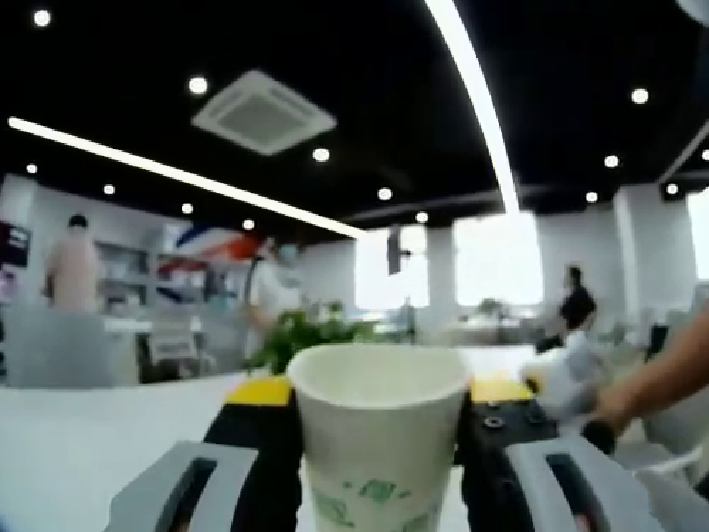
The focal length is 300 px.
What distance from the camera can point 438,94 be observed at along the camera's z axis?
2.347 m

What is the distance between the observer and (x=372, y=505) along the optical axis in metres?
0.080

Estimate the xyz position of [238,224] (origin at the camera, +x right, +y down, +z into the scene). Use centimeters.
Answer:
(-247.0, -84.7, 607.7)

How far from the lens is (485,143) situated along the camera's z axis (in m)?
3.147

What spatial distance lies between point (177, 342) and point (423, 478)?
2.968 meters

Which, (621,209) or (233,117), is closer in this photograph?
(233,117)

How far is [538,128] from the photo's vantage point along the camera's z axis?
8.739 feet

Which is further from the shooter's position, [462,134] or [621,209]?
[621,209]

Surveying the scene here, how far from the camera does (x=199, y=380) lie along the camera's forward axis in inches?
40.11

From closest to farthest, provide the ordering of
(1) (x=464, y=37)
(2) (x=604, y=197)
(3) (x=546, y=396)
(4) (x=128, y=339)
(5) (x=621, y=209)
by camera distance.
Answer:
1. (3) (x=546, y=396)
2. (1) (x=464, y=37)
3. (4) (x=128, y=339)
4. (5) (x=621, y=209)
5. (2) (x=604, y=197)

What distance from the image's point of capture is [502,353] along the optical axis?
4.731 feet

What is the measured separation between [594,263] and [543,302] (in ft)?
3.920

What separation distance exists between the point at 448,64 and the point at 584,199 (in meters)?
4.108

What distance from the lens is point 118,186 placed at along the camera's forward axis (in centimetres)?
386.2

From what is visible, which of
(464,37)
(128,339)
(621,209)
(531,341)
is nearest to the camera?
(464,37)

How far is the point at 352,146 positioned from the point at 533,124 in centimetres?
213.5

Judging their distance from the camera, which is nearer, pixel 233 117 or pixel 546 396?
pixel 546 396

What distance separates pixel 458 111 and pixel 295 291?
7.620ft

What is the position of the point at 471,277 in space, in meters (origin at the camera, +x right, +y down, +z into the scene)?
(2.122, 0.223, 5.218)

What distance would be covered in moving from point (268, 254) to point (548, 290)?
4736 mm

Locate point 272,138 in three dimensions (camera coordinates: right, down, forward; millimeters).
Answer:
(-744, -1130, 2469)

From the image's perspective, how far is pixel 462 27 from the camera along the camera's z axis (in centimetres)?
120.9

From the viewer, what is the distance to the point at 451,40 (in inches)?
52.16
